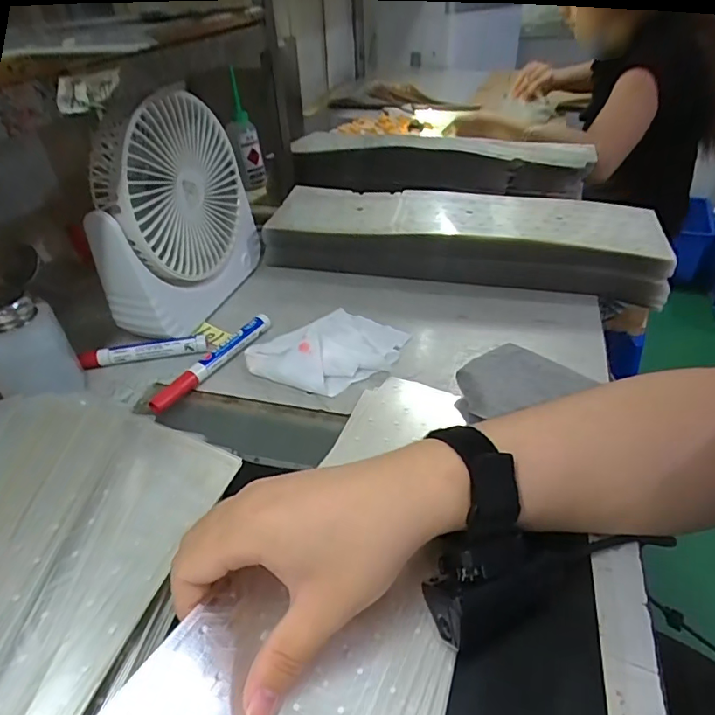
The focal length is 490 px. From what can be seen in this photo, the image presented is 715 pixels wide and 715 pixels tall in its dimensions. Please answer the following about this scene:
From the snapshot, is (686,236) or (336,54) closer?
(336,54)

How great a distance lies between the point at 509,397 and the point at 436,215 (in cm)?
24.8

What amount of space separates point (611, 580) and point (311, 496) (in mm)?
181

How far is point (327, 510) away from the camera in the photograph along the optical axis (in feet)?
0.757

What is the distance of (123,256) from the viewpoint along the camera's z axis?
41.6 centimetres

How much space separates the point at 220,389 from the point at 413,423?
17.4 centimetres

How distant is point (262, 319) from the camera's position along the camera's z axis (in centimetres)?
49.2

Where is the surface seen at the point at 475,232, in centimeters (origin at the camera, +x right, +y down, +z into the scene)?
(12.3, -13.1, 51.6)

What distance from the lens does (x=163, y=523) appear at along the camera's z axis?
11.57 inches

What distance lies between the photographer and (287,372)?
0.429 metres

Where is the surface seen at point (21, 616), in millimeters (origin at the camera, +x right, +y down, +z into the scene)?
(-161, 124, 236)

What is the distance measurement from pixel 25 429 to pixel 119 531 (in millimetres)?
106

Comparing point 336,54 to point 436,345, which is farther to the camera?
point 336,54

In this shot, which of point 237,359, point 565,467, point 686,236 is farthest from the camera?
point 686,236

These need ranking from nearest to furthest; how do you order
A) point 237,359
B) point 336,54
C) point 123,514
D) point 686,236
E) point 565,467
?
point 565,467 < point 123,514 < point 237,359 < point 336,54 < point 686,236

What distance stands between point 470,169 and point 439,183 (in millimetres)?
58

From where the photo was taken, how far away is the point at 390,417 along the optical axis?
385 millimetres

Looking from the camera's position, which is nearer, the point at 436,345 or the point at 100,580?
the point at 100,580

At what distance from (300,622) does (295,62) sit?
124.7 cm

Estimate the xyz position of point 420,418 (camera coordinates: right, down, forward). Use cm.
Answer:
(4.9, 4.7, 38.2)

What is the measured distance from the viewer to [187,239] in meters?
0.474

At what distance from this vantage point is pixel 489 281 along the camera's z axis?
21.24 inches

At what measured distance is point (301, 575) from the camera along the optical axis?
8.95 inches
